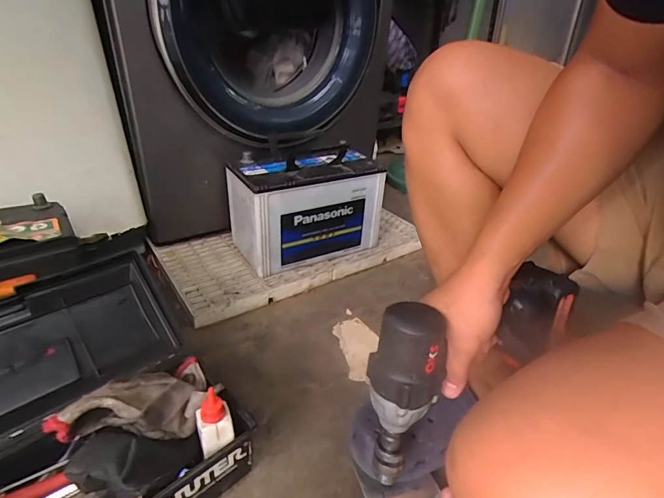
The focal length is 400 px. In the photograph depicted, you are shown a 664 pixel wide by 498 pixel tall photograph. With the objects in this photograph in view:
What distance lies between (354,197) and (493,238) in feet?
1.567

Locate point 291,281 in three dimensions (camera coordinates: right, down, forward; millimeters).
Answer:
(-82, 67, 819)

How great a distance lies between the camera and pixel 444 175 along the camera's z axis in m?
0.480

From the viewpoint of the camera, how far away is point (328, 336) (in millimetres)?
731

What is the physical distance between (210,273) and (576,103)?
69.9 centimetres

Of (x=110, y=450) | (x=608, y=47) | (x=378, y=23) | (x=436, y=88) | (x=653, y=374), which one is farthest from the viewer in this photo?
(x=378, y=23)

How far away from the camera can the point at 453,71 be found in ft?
1.445

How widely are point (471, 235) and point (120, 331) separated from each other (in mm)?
510

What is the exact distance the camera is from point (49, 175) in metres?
0.820

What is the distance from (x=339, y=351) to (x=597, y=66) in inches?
20.99

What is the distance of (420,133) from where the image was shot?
1.559 feet

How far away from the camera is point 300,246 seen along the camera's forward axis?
2.730 feet

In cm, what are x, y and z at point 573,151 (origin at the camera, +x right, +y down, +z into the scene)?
(22.3, -9.0, 37.0)

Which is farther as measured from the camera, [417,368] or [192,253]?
[192,253]

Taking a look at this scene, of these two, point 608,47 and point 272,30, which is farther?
point 272,30

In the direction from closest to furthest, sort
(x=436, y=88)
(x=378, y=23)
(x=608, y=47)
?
(x=608, y=47)
(x=436, y=88)
(x=378, y=23)

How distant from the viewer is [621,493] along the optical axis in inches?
8.19

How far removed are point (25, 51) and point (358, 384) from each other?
0.727 meters

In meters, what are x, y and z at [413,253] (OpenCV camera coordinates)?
(0.199, 0.012, 0.982)

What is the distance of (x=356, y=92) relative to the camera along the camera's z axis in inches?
36.11

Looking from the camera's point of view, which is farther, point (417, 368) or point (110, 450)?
point (110, 450)

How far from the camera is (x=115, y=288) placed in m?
0.612

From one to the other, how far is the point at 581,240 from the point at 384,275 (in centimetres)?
49.2
